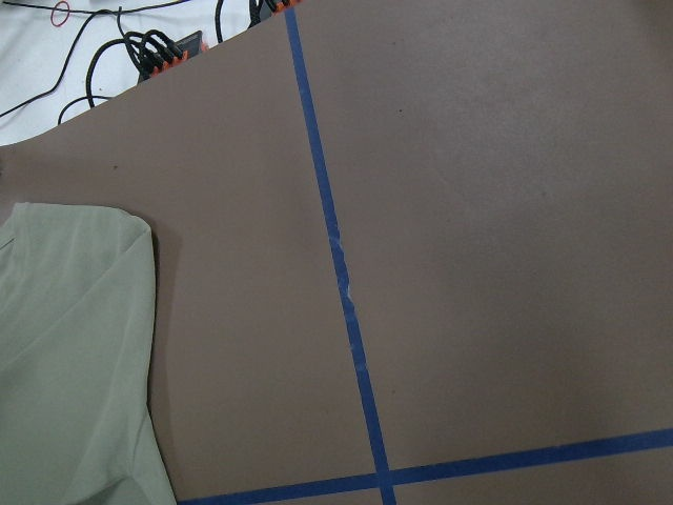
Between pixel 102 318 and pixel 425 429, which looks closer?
pixel 425 429

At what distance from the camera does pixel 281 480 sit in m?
0.371

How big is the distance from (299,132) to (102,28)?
45.6cm

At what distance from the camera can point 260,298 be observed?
1.327 ft

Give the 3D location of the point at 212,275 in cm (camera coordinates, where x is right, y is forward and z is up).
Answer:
(-10.9, 42.6, -2.1)

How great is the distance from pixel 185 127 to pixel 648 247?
39.3 centimetres

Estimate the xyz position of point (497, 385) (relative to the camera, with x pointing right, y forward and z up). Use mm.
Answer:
(107, 326, -90)

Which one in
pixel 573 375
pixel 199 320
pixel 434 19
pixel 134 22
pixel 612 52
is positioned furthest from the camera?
pixel 134 22

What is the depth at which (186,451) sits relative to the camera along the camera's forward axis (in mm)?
406

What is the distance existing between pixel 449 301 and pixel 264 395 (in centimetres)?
16.4

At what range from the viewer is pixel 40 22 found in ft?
2.441

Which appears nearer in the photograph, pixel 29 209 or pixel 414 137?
pixel 414 137

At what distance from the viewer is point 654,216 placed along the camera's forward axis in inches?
12.13

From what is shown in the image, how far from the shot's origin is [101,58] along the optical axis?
677 millimetres

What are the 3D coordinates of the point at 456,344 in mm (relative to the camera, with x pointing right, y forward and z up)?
(83, 340, -65)

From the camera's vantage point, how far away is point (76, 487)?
437 mm

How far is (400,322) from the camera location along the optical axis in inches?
14.07

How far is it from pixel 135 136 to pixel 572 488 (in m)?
0.474

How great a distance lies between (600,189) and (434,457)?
0.212m

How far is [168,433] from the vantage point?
0.415 metres

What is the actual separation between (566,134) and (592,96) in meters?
0.031

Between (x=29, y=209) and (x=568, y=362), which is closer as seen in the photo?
(x=568, y=362)

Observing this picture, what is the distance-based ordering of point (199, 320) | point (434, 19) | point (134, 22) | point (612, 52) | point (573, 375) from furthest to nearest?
1. point (134, 22)
2. point (199, 320)
3. point (434, 19)
4. point (612, 52)
5. point (573, 375)
